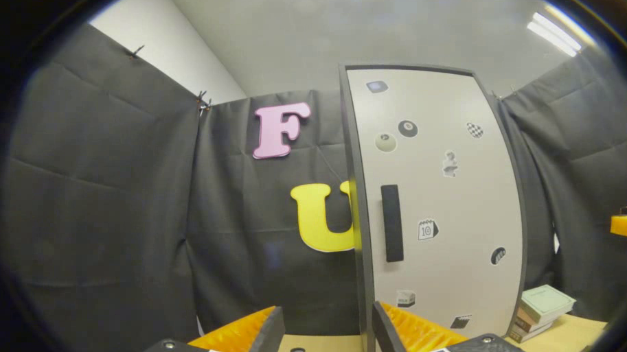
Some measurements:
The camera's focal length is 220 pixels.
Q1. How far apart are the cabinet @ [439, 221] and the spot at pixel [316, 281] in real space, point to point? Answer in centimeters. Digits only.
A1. 67.4

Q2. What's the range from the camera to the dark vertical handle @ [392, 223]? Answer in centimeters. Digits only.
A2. 35.9

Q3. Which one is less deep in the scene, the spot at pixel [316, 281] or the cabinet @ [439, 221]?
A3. cabinet @ [439, 221]

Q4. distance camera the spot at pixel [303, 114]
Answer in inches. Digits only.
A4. 43.4

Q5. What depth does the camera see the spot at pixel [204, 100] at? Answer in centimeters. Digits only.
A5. 123.6

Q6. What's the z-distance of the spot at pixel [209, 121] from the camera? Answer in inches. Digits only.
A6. 45.1

